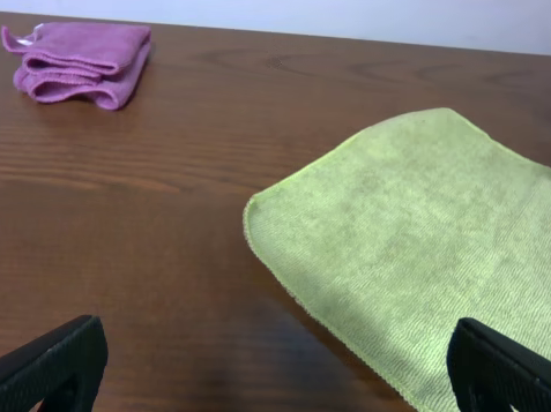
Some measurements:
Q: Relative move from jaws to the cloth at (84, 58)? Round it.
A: 7 inches left / 2 inches up / 13 inches forward
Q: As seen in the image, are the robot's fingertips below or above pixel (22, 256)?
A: below
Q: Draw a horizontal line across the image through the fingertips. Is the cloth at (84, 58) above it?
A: yes
